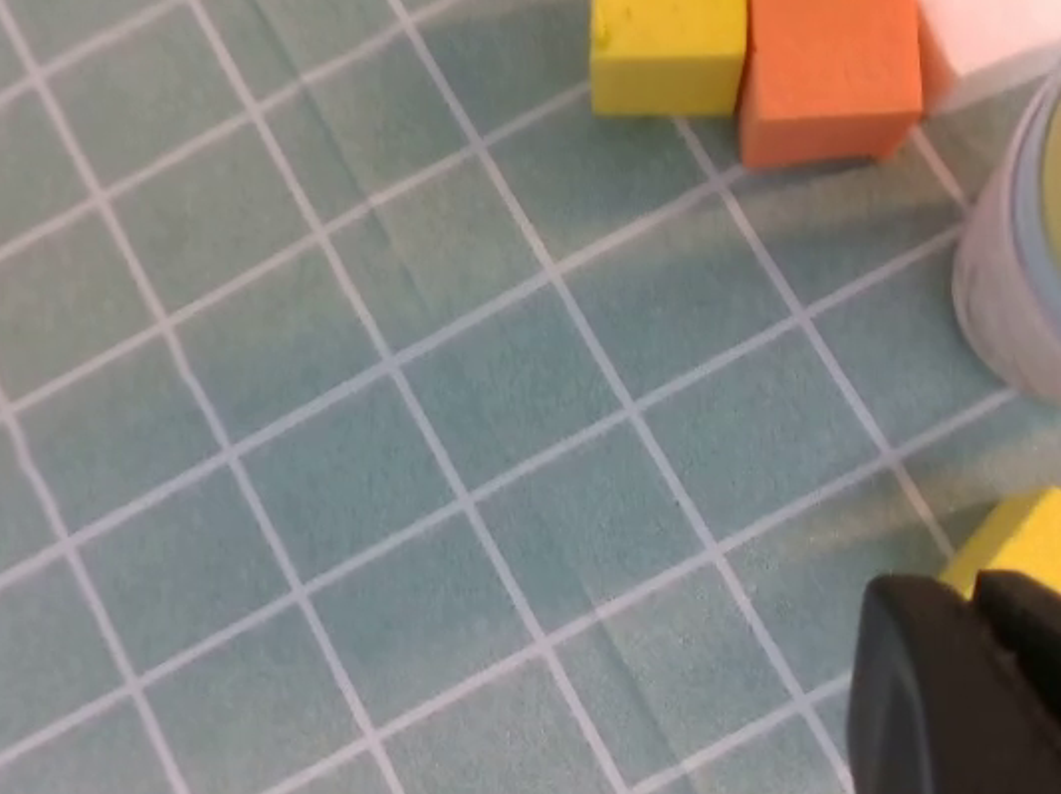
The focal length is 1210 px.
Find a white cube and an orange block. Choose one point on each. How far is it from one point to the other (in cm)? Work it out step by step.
White cube: at (1002, 16), depth ≈ 27.9 cm
Orange block: at (835, 62), depth ≈ 28.1 cm
Offset across the image ≈ 3.8 cm
Depth offset = 28.1 − 27.9 = 0.2 cm
Distance = √(offset across the image² + depth offset²) = √(3.8² + 0.2²) = 3.8 cm
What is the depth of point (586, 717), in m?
0.295
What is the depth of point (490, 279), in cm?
32.2
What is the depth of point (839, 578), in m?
0.296
